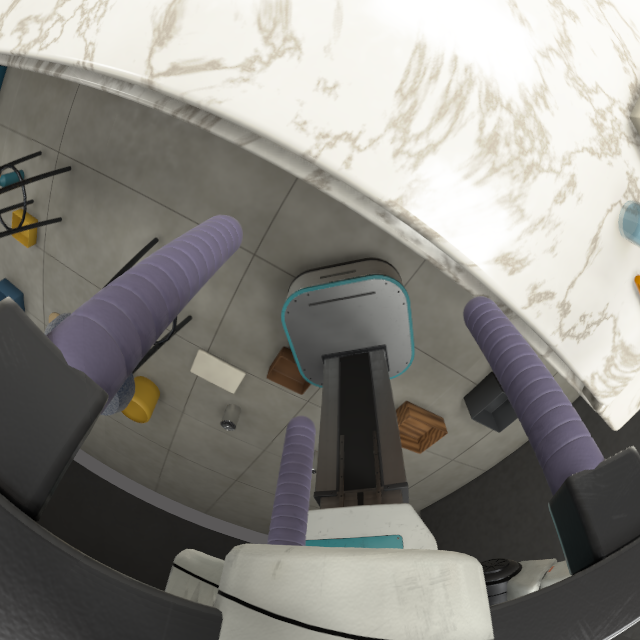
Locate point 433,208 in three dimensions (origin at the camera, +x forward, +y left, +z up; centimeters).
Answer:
(29.3, -12.2, 12.0)

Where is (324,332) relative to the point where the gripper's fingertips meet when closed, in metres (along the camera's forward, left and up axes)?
(1.030, -0.009, -0.043)

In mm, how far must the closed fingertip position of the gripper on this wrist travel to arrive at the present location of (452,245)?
241

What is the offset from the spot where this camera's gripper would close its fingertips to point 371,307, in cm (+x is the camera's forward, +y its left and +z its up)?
(96.3, -18.2, 5.1)

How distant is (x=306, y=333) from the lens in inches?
46.38

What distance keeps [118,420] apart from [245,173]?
88.09 inches

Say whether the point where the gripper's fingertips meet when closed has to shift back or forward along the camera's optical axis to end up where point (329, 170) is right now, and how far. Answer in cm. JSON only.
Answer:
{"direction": "forward", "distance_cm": 14.6}

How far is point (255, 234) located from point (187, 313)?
1.896 ft

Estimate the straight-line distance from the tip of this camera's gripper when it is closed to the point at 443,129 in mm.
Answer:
256

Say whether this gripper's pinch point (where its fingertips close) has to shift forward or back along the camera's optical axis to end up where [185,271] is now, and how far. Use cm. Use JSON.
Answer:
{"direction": "back", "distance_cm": 7.1}

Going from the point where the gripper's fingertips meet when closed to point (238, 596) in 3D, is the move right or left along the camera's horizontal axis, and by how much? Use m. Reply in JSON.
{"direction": "left", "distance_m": 0.019}

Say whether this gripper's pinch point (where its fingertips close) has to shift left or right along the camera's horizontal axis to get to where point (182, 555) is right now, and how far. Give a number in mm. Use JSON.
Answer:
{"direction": "left", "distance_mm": 35}

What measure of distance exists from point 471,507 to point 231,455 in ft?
6.823

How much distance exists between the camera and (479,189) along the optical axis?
0.276 m

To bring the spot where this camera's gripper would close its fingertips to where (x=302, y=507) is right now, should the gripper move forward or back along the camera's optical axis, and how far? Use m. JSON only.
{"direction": "back", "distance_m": 0.021}

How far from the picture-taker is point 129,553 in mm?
2364

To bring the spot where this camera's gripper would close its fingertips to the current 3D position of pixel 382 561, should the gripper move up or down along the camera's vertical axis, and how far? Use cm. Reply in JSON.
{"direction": "down", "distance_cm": 2.7}

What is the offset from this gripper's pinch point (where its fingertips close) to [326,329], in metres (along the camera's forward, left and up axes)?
(1.023, -0.017, -0.032)

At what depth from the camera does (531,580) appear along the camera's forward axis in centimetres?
23.4

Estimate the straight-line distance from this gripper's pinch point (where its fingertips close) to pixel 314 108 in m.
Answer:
0.241
